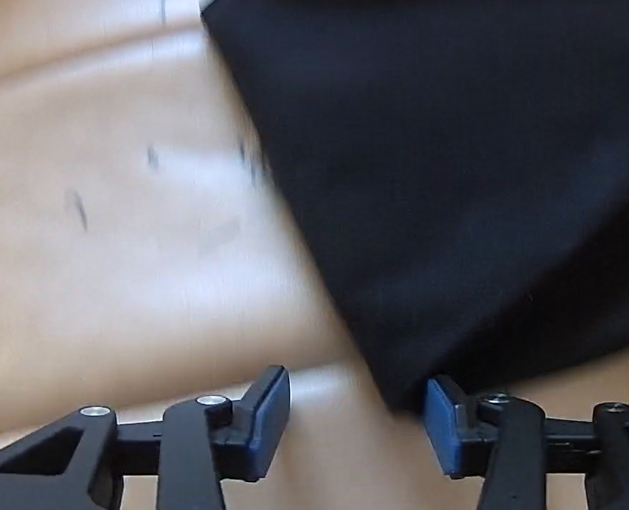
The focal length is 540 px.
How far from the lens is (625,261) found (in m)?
0.182

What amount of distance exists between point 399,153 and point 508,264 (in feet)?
0.186

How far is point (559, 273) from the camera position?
0.176 metres

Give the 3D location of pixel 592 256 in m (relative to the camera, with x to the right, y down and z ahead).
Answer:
(0.103, 0.000, 0.181)

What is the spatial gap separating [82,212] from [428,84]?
147 mm

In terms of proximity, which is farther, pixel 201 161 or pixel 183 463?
pixel 201 161

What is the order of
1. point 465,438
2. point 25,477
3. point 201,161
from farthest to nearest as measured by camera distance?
1. point 201,161
2. point 465,438
3. point 25,477

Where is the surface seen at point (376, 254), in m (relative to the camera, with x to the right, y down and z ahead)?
(0.021, 0.000, 0.181)

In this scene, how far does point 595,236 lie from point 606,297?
0.91 inches

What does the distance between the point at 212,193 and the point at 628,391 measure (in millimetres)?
174

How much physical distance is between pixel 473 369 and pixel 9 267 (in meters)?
0.173

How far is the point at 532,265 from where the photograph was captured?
17.6 cm

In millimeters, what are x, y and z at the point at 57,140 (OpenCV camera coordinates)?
(-111, -49, 209)

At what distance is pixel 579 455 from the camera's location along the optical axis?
0.283ft

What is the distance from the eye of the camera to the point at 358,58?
212 millimetres

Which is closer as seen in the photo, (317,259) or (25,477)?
(25,477)

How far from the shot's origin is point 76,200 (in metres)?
0.197

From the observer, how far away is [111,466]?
8.5 centimetres

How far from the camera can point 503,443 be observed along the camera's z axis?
0.084m

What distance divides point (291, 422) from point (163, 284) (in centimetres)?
6.5

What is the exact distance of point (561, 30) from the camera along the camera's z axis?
230 mm

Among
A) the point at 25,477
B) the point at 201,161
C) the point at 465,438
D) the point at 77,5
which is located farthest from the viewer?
the point at 77,5

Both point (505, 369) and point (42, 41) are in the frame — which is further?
point (42, 41)
